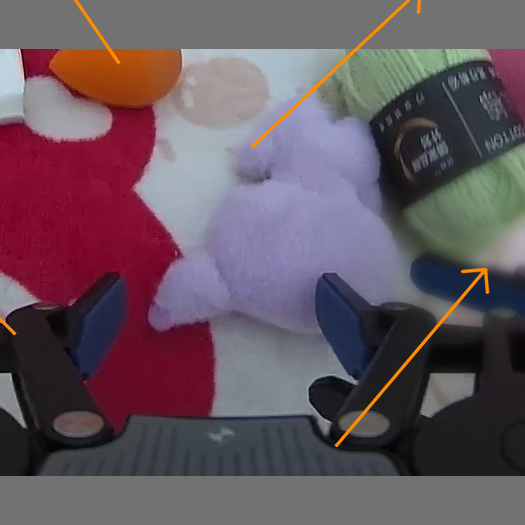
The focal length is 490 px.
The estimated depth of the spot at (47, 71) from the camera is 18.0 centimetres.
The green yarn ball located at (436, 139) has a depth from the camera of 18.2 centimetres.
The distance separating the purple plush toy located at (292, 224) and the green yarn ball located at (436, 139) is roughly 6.9 centimetres.
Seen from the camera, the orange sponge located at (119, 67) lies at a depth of 17.1 centimetres.
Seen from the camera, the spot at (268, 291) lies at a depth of 17.1 centimetres.
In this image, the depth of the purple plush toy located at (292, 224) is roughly 17.5 centimetres.
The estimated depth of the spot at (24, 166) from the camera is 16.7 centimetres.
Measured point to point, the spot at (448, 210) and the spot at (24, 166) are 16.8 centimetres apart.
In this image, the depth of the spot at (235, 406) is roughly 18.0 centimetres.
